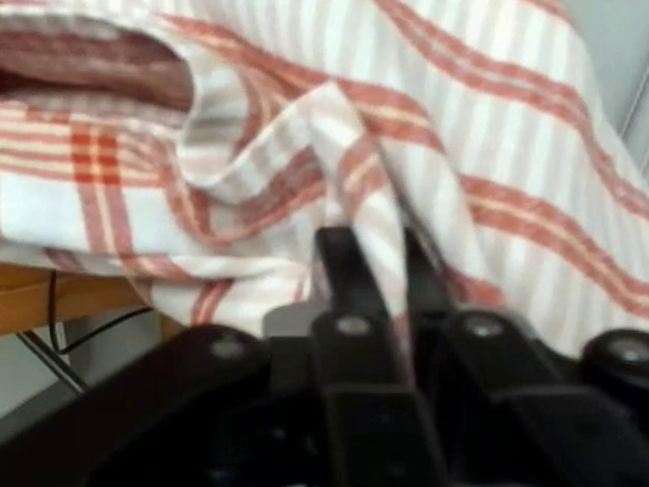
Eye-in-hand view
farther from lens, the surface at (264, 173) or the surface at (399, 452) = The surface at (264, 173)
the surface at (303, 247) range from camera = 17.5 centimeters
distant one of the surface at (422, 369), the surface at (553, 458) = The surface at (422, 369)
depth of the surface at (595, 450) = 9.9 centimeters
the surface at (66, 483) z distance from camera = 9.2 centimeters
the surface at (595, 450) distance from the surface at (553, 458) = 0.5 centimeters
